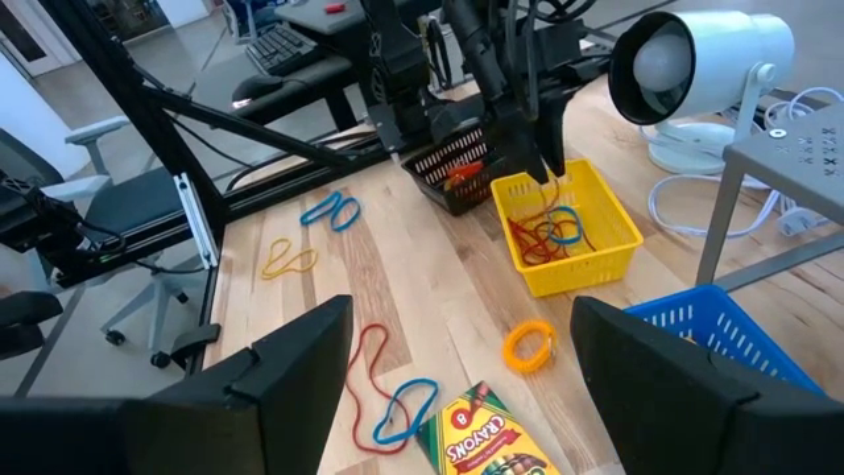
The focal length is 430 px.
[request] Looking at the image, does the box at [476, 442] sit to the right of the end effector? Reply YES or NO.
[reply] YES
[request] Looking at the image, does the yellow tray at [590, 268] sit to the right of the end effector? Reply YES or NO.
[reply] YES
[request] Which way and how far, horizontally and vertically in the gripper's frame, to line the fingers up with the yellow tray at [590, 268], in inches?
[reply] right by 5.7 inches, then down by 4.4 inches
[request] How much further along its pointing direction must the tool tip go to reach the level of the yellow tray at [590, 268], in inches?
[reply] 10.5 inches
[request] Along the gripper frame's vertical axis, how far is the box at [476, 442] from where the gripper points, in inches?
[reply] down by 8.2 inches
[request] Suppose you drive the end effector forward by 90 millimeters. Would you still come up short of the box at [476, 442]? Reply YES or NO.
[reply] YES
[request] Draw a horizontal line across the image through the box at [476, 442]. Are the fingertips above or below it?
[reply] above
